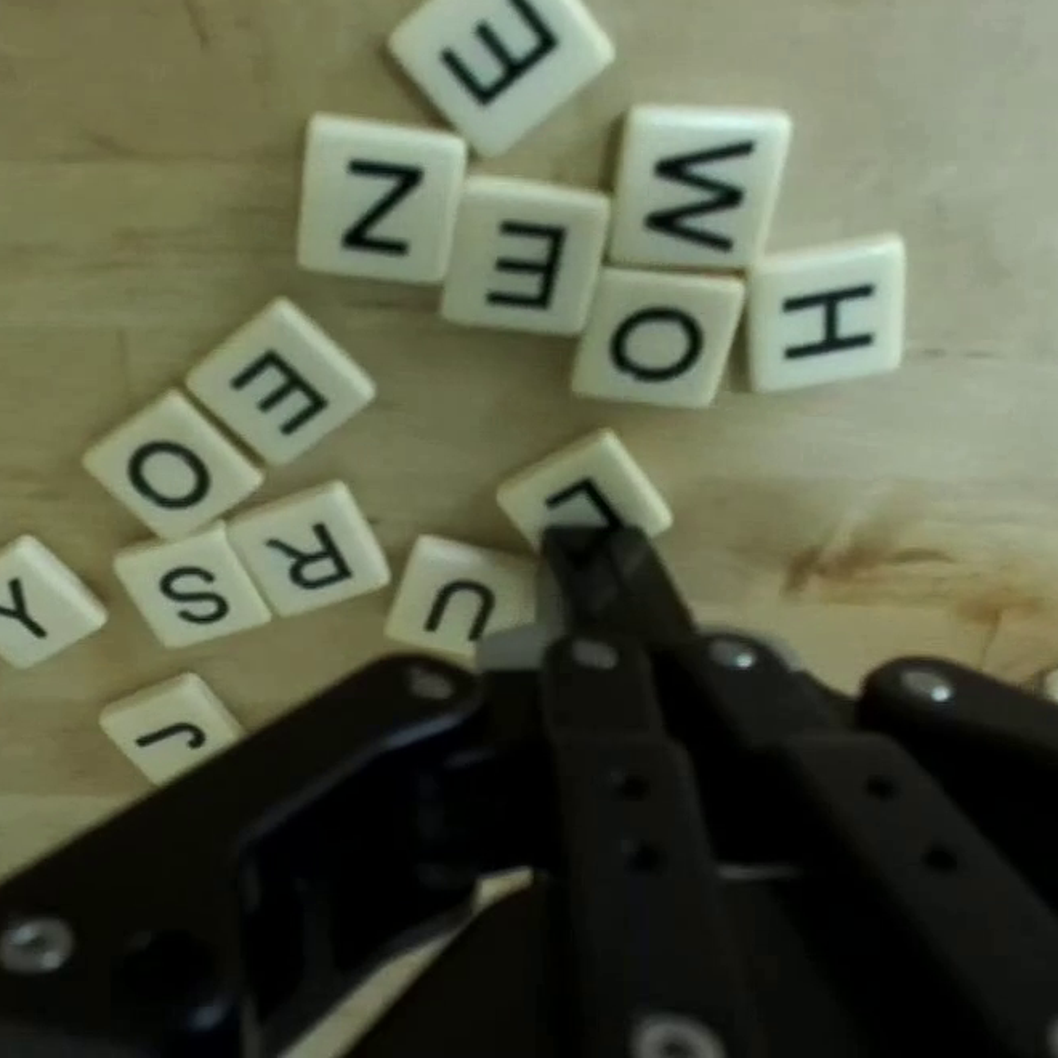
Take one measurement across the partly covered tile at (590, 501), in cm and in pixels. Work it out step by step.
Physical size ≈ 1.9 cm
Edge pixels: (526, 537), (644, 473)
Size in the image = √((644 - 526)² + (537 - 473)²) = 134 px
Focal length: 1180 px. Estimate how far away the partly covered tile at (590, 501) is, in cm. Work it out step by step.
Distance from the camera = focal length × physical size / size in the image = 1180 × 1.9 / 134 = 16.7 cm
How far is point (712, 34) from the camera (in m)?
0.132
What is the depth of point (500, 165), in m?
0.141
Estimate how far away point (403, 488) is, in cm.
17.0
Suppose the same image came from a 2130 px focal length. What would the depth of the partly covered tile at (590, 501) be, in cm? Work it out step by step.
Distance from the camera = focal length × physical size / size in the image = 2130 × 1.9 / 134 = 30.2 cm
